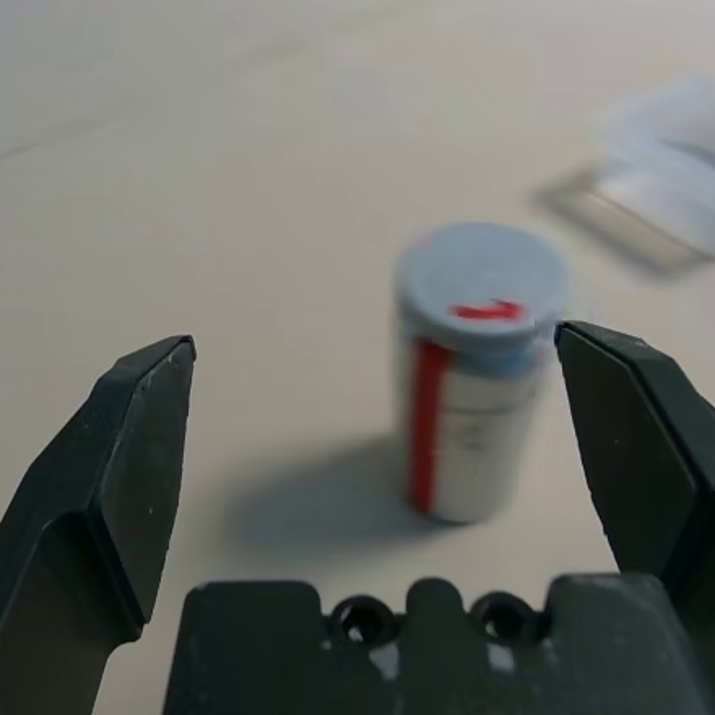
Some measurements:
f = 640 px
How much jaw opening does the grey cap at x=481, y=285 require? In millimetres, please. 48 millimetres
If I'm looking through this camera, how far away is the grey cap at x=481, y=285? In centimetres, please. 17.9 centimetres
